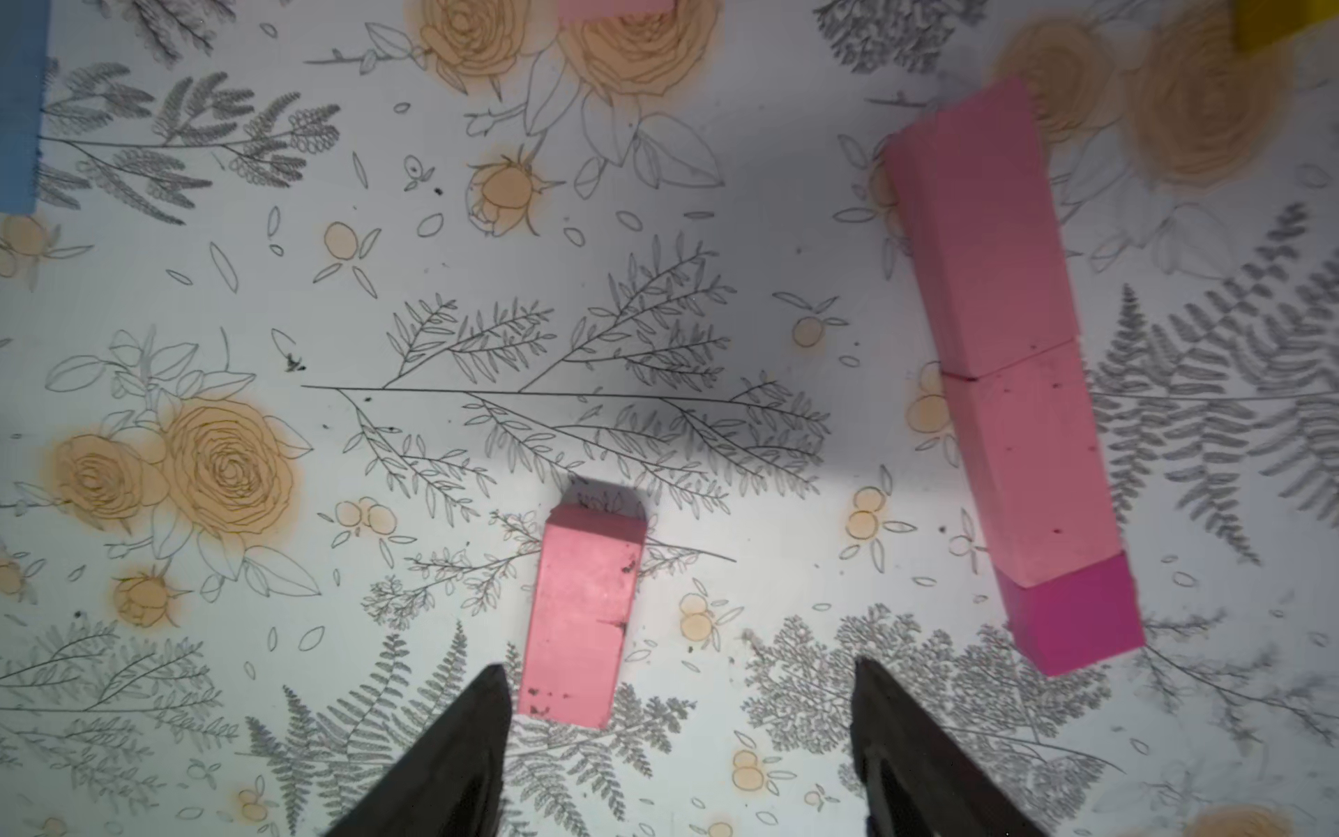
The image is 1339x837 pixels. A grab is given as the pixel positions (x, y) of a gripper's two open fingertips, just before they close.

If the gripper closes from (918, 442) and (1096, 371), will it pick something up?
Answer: Yes

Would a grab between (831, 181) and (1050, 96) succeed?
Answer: No

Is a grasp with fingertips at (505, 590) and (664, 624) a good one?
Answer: Yes

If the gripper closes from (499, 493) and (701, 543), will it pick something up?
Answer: Yes

